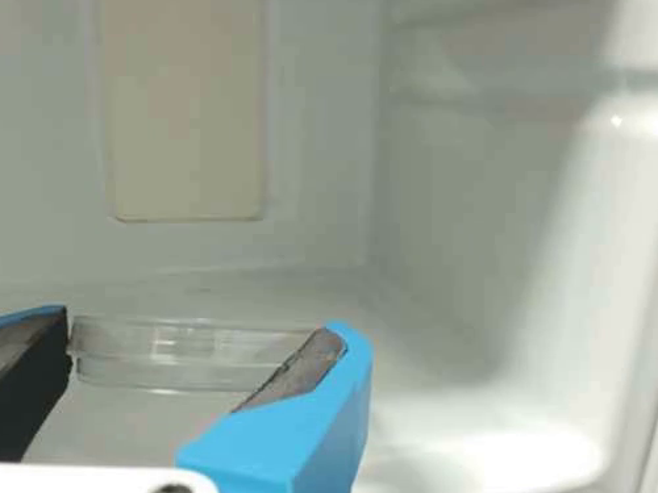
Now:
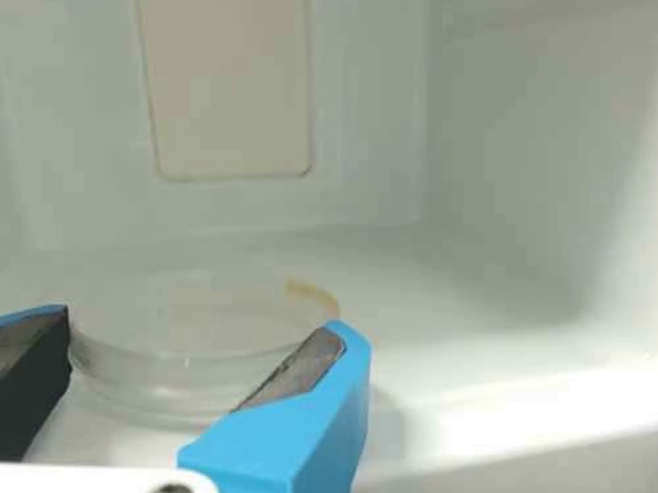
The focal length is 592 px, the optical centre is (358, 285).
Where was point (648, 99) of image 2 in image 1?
[555, 198]
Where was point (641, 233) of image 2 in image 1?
[547, 312]
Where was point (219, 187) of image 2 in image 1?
[170, 228]
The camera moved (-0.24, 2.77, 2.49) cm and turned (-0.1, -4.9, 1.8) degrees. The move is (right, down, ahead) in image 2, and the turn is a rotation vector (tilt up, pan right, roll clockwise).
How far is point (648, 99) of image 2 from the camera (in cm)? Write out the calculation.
Same point in image 1: (555, 198)
Lens distortion: small
Corrected for the turn = (555, 198) rotated by (0.1, 4.9, -1.8) degrees = (610, 187)
Shift in y = 187 - 99 = 88 px
Pixels from centre = 187 - 285 = -98 px
Depth = (focal length · move down - pixels from centre · move ahead) / shift = (592 · 2.77 - (-98) · 2.49) / 88 = (1639.84 - (-244.02)) / 88 = 1883.86 / 88 = 21.4 cm
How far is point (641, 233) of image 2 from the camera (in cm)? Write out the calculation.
Same point in image 1: (547, 312)
Lens distortion: small
Corrected for the turn = (547, 312) rotated by (0.1, 4.9, -1.8) degrees = (605, 305)
Shift in y = 305 - 233 = 72 px
Pixels from centre = 305 - 285 = 20 px
Depth = (focal length · move down - pixels from centre · move ahead) / shift = (592 · 2.77 - 20 · 2.49) / 72 = (1639.84 - 49.8) / 72 = 1590.04 / 72 = 22.1 cm
